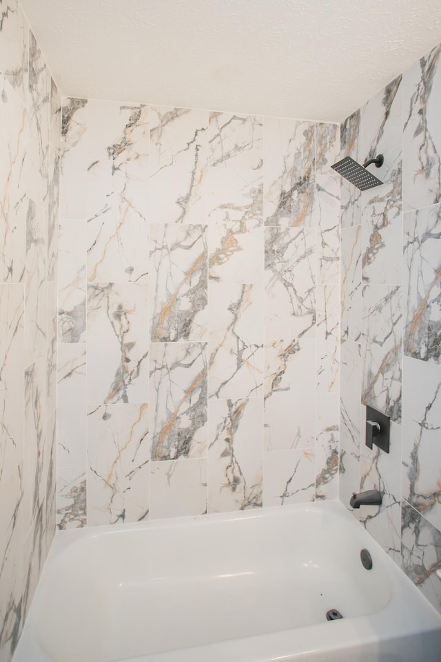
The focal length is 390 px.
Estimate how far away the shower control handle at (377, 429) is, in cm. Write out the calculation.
Endpoints: (372, 407), (371, 449)
Real size ~ 18.1 cm
Apparent size = sqrt((372 - 371)**2 + (449 - 407)**2) = 42 px
Distance from the camera = focal length * real size / apparent size = 390 * 18.1 / 42 = 168.1 cm
